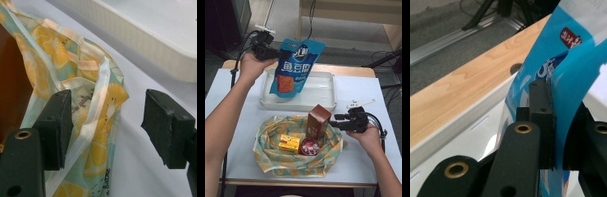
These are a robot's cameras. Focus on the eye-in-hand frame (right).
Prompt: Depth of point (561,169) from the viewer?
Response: 8.1 cm

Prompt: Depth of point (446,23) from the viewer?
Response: 147.3 cm

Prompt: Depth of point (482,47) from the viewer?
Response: 140.6 cm

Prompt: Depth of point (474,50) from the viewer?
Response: 138.3 cm

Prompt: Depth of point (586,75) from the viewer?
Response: 7.1 cm

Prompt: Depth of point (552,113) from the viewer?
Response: 8.1 cm

